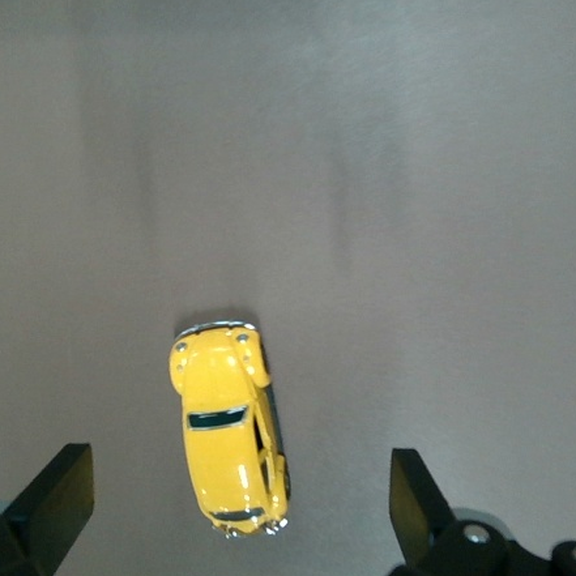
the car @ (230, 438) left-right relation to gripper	Left.
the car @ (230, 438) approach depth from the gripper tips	76mm.
